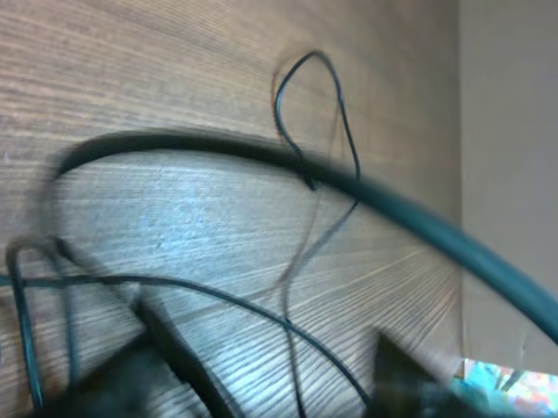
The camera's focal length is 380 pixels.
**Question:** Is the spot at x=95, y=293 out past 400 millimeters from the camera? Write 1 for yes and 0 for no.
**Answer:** 0

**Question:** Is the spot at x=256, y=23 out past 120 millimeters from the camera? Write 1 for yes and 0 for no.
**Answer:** 1

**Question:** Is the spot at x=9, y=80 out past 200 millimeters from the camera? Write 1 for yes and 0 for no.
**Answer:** 0

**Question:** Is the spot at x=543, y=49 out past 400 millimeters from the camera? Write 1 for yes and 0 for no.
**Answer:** 1

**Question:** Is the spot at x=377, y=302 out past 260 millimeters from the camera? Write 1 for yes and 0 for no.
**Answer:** 1

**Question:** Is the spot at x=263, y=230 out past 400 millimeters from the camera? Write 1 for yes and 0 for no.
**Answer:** 0

